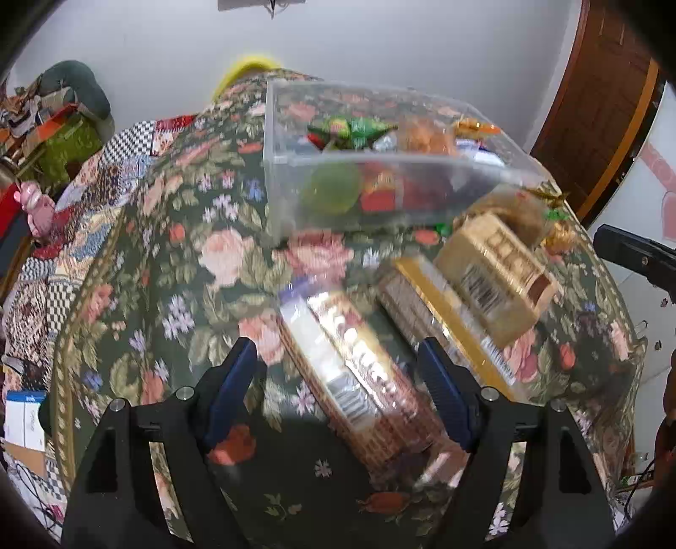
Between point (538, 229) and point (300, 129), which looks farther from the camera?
point (300, 129)

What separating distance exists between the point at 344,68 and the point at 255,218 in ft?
4.393

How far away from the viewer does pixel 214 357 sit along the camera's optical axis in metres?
0.135

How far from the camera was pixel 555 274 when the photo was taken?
7.88 inches

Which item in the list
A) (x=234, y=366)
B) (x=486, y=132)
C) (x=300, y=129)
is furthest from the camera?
(x=300, y=129)

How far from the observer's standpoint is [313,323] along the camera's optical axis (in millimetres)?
131

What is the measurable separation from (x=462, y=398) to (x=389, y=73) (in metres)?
1.562

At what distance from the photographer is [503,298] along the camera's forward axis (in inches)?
4.81

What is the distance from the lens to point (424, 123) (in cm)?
17.8

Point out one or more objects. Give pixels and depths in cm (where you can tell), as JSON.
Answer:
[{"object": "wooden door", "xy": [600, 97]}, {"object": "tan biscuit box", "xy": [494, 270], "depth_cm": 12.3}, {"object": "floral bedspread", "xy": [211, 262], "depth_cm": 17.1}, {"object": "clear plastic box", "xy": [296, 182]}]

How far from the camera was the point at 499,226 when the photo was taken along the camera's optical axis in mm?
139

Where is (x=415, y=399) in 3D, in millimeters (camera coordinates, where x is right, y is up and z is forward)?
(36, -59, 108)

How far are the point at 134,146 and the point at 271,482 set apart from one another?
0.891 meters

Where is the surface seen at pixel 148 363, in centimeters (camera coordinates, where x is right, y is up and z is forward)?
(-12.4, -5.9, 12.8)

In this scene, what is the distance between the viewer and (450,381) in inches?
3.06

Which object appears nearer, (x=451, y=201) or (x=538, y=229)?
(x=538, y=229)

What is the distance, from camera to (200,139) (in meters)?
0.311

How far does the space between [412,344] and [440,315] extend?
0.084ft
